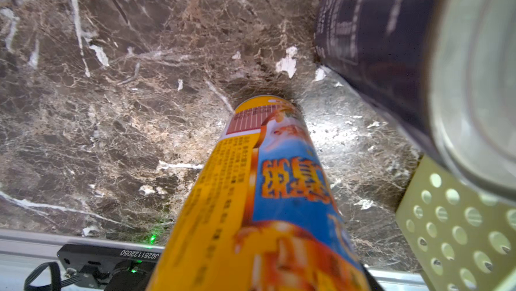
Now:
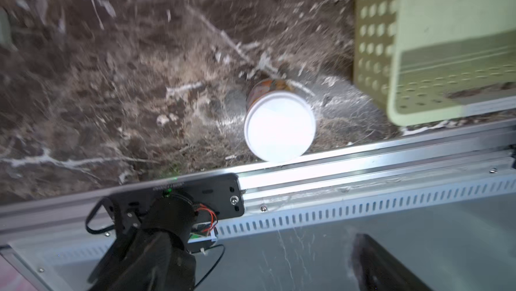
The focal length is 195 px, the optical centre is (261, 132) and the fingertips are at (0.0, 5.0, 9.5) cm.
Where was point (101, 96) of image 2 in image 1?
[74, 147]
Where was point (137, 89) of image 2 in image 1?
[122, 152]
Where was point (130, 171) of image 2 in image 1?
[97, 228]
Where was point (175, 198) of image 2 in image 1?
[143, 276]
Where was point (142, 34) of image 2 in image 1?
[140, 96]
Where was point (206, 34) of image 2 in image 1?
[224, 118]
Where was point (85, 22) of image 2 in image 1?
[66, 63]
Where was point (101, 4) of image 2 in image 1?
[91, 48]
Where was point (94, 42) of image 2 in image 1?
[74, 88]
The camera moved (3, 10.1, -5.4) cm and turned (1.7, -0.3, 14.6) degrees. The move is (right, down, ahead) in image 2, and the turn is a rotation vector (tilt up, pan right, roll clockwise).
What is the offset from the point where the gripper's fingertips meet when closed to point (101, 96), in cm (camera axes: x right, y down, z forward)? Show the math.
Same point in image 1: (74, 147)
Lens distortion: small
Corrected for the turn = (74, 147) rotated by (-1.7, 0.3, -14.6) degrees = (85, 199)
Parallax in y = 199 − 96 = 103 px
Pixels from centre = 199 − 132 = 67 px
Depth = (focal length × move down − pixels from centre × move ahead) ÷ parallax = (195 × 10.1 − 67 × (-5.4)) ÷ 103 = (1969.5 − (-361.8)) ÷ 103 = 2331.3 ÷ 103 = 22.6 cm
Right of the camera ≈ -18.6 cm
Down from the camera ≈ -4.0 cm
From the fingertips = (right, down, depth) − fingertips = (-18.6, -4.0, 22.6) − (0.0, 5.0, 9.5) = (-18.6, -9.0, 13.1) cm
Between the fingers? no
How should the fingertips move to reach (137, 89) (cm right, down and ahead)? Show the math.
Same point in image 1: (122, 152)
Lens distortion: small
Corrected for the turn = (122, 152) rotated by (-1.7, 0.3, -14.6) degrees = (133, 192)
Parallax in y = 192 − 89 = 103 px
Pixels from centre = 192 − 132 = 60 px
Depth = (focal length × move down − pixels from centre × move ahead) ÷ parallax = (195 × 10.1 − 60 × (-5.4)) ÷ 103 = (1969.5 − (-324)) ÷ 103 = 2293.5 ÷ 103 = 22.3 cm
Right of the camera ≈ -14.2 cm
Down from the camera ≈ -4.7 cm
From the fingertips = (right, down, depth) − fingertips = (-14.2, -4.7, 22.3) − (0.0, 5.0, 9.5) = (-14.2, -9.7, 12.8) cm
Between the fingers? no
